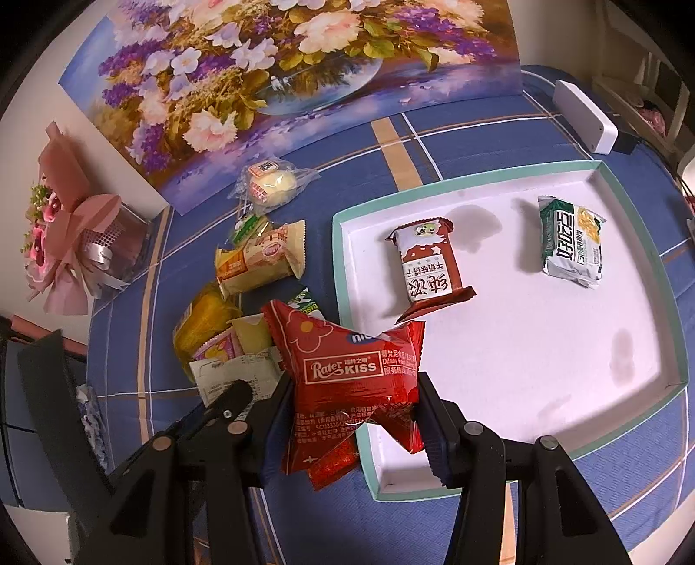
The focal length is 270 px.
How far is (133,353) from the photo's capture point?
0.340 m

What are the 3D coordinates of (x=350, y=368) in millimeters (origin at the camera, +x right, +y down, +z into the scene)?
(-1, 23, 97)

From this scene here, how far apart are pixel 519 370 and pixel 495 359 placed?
0.021 m

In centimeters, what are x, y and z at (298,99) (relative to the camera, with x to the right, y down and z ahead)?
(-6.8, -26.3, 26.0)

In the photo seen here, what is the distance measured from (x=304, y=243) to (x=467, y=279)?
6.10 inches

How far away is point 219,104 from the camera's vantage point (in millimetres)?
243

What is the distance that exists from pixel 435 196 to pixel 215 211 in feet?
1.040

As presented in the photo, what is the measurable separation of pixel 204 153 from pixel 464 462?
439 mm

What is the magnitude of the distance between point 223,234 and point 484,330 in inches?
12.95

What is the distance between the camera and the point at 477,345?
0.183 m

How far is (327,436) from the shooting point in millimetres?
96

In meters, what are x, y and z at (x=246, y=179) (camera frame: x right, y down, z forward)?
(-0.123, -0.148, 0.270)

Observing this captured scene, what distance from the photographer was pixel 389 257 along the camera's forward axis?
227 mm

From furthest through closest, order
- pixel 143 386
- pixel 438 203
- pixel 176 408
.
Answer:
pixel 143 386, pixel 176 408, pixel 438 203

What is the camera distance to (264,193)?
25.3 centimetres

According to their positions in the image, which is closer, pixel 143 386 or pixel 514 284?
pixel 514 284

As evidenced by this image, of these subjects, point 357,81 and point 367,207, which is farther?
point 357,81

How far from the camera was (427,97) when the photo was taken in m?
0.264

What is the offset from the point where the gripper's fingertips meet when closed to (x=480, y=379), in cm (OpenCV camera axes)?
(9.3, 1.7, 4.5)

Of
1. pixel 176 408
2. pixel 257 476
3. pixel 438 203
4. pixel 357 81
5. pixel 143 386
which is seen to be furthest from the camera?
pixel 143 386

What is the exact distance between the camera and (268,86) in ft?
0.778

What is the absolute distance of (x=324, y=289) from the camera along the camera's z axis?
0.801 ft

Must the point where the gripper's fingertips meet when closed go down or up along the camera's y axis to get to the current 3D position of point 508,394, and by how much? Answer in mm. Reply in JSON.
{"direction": "down", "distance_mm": 29}

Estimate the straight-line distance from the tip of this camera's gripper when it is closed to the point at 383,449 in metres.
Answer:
0.094

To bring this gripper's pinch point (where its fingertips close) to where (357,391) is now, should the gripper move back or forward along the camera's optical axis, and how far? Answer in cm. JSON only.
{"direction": "back", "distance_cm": 3.4}

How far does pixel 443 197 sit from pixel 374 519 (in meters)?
0.283

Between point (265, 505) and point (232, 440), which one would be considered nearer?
point (232, 440)
